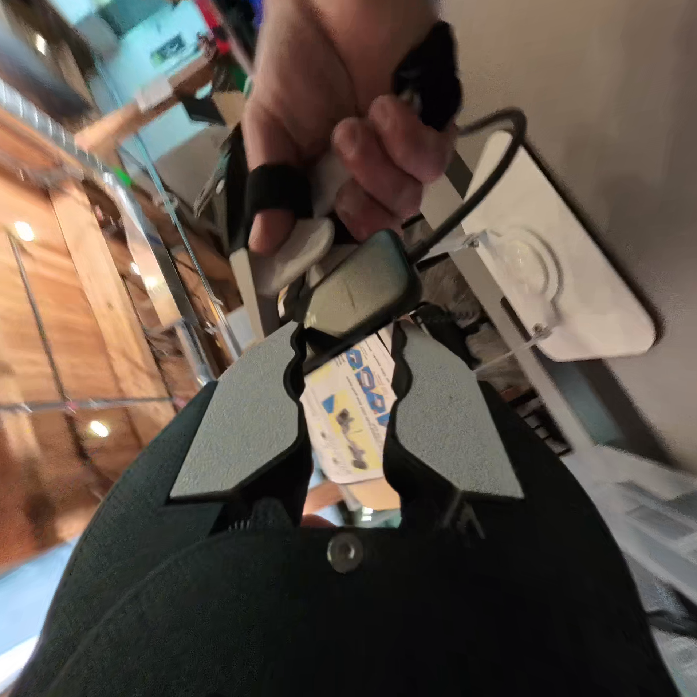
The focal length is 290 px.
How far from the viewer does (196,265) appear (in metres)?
4.972

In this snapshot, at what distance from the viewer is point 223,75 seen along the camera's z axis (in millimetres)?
2549

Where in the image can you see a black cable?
(490,180)

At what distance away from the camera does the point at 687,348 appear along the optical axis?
0.208 metres

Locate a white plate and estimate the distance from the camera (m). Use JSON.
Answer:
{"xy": [589, 301], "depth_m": 0.265}

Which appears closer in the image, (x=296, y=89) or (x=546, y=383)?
(x=296, y=89)

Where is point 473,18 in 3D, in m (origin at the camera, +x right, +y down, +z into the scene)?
(0.097, -0.255, 0.227)

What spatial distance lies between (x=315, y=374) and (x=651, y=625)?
467 millimetres

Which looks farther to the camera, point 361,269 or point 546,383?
point 546,383

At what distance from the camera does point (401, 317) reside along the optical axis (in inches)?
4.42

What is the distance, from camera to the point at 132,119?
3454mm

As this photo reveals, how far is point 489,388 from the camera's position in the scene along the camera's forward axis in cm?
8.9

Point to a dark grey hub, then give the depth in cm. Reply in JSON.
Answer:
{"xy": [361, 290], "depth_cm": 12.1}

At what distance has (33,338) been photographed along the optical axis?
8.285 feet

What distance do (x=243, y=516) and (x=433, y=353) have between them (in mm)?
75

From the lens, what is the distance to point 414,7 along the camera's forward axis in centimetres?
12.2

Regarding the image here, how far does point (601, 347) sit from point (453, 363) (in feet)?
0.897

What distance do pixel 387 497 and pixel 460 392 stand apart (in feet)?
1.048

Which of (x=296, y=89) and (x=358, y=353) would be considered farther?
(x=358, y=353)

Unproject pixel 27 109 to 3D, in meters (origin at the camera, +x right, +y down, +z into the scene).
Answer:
(-3.006, -2.233, 2.746)
